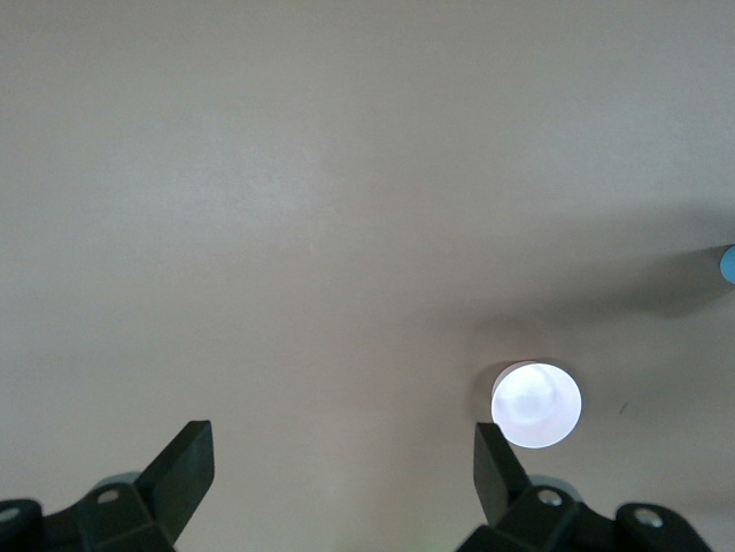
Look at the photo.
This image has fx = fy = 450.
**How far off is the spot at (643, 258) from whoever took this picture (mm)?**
~594 millimetres

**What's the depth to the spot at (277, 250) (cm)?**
~60.4 centimetres

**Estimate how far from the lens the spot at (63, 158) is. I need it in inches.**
~23.4 inches

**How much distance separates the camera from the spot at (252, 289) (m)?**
~0.613 metres

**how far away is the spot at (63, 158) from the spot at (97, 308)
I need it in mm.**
~208 millimetres

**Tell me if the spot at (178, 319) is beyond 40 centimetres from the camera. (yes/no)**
yes

